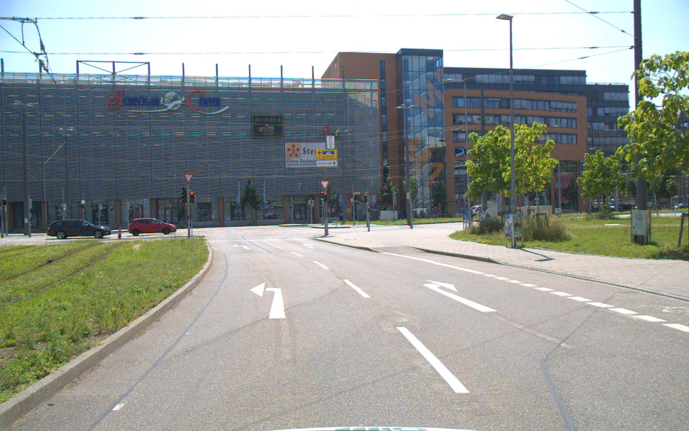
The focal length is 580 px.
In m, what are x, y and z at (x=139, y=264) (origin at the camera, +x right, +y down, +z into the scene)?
(-6.65, 1.58, 18.27)

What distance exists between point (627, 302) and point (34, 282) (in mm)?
12585

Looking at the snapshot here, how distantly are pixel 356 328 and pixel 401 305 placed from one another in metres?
2.20

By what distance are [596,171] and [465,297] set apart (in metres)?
48.5

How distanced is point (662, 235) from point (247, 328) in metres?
21.4

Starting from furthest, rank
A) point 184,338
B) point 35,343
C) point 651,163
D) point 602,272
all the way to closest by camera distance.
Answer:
point 651,163 → point 602,272 → point 184,338 → point 35,343

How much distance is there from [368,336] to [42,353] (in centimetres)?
375

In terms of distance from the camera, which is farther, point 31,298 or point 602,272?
point 602,272

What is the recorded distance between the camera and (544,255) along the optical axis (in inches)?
744

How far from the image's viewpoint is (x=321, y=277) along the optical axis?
14892mm

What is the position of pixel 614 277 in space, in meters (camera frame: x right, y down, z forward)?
(6.01, 1.41, 13.20)

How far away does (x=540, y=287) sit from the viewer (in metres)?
11.8

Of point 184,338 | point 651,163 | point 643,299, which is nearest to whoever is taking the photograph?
point 184,338

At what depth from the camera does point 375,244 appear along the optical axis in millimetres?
28949

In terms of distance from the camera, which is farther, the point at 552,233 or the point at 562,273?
the point at 552,233

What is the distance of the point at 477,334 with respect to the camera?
736 centimetres

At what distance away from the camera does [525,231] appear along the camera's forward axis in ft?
81.5

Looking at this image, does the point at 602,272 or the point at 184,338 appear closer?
the point at 184,338

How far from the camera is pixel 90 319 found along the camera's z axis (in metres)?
8.39

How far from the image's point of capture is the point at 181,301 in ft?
34.6

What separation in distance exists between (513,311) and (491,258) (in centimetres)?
1002

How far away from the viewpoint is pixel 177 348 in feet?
22.1

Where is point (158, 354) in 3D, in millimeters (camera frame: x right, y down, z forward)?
(-2177, 1536, 6562)
